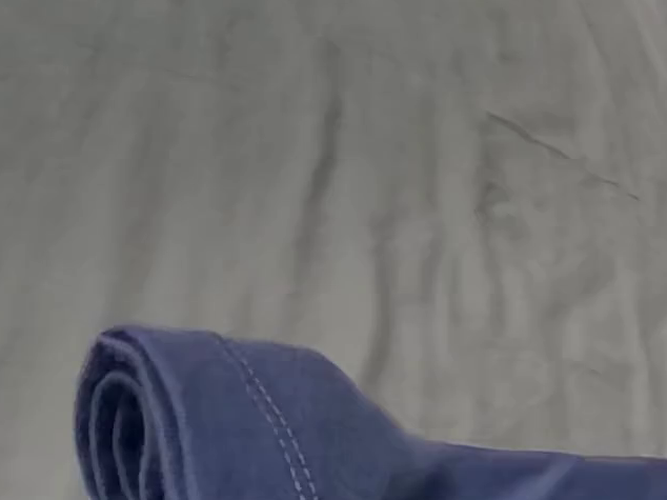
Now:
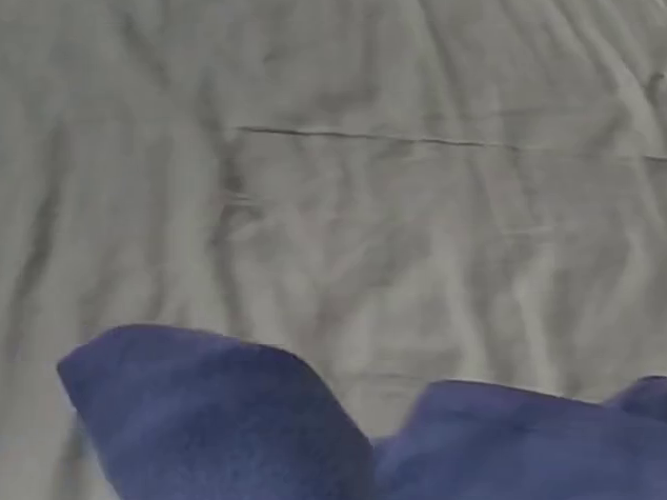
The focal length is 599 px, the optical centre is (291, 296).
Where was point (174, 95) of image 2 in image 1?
[429, 55]
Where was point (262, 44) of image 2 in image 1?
[492, 41]
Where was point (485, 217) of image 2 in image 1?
[646, 263]
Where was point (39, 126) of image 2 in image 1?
[307, 28]
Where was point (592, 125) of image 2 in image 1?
out of view
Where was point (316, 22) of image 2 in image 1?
[529, 40]
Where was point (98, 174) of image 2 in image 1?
[371, 101]
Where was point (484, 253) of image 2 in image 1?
[646, 292]
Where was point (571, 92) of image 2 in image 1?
out of view
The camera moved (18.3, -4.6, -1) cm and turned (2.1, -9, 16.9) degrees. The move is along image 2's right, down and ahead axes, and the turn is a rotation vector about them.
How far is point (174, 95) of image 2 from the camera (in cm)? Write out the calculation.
In image 1: (429, 55)
Lens distortion: too large to triangulate
Estimated depth: about 38.7 cm
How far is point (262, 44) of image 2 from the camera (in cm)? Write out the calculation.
In image 1: (492, 41)
Lens distortion: too large to triangulate
Estimated depth: about 42.4 cm
